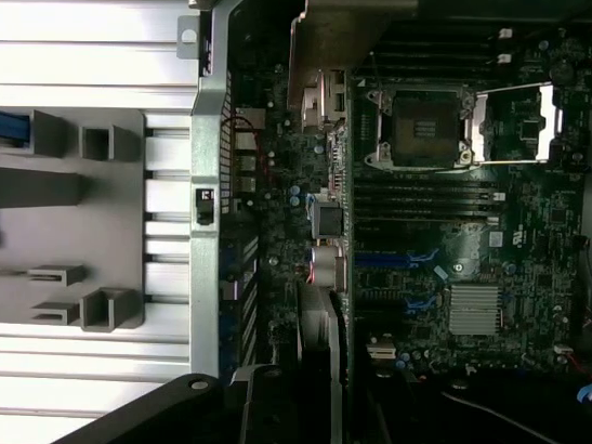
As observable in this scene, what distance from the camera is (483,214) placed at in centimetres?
37.3

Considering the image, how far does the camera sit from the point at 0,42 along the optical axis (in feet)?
1.316

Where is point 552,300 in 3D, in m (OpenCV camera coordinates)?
(0.231, 0.071, 0.380)

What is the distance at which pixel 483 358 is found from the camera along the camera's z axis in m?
0.385

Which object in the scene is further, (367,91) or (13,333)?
(13,333)

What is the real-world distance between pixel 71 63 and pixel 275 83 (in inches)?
7.79

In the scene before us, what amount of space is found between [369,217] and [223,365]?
181mm

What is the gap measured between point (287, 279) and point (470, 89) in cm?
23.1

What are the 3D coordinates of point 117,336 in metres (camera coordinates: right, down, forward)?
(-0.175, 0.112, 0.416)

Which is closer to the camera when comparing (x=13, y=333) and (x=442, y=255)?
(x=442, y=255)

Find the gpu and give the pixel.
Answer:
[329,312]

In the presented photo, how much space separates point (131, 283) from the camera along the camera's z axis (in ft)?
1.336

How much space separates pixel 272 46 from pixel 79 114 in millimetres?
193

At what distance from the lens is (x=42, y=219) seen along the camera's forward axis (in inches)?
15.94

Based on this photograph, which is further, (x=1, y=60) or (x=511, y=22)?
(x=1, y=60)

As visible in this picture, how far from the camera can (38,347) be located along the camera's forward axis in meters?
0.421

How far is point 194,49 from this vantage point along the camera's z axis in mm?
242

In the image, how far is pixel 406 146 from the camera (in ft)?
1.218
